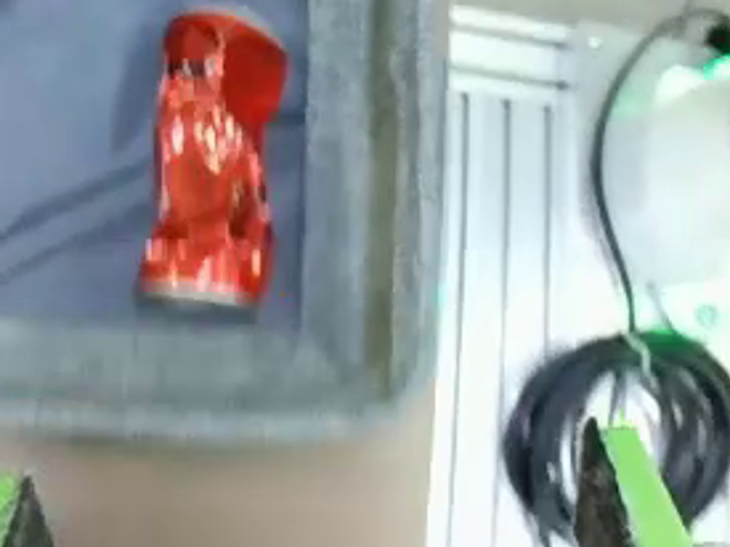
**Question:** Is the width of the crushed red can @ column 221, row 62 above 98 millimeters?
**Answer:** No.

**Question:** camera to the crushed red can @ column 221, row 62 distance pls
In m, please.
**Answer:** That's 0.385 meters.

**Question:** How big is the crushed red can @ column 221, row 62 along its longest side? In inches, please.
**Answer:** It measures roughly 4.7 inches.

